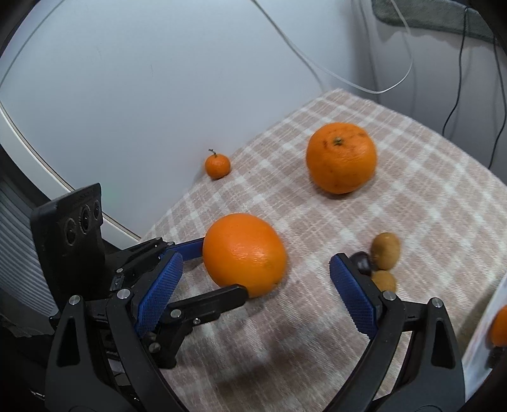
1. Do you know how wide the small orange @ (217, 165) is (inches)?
Looks like 1.5 inches.
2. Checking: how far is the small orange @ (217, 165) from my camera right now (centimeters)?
26.3 centimeters from the camera.
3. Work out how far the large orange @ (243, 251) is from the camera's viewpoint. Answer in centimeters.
About 13.0 centimeters.
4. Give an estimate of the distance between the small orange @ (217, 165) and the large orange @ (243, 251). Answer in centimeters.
~16.3 centimeters
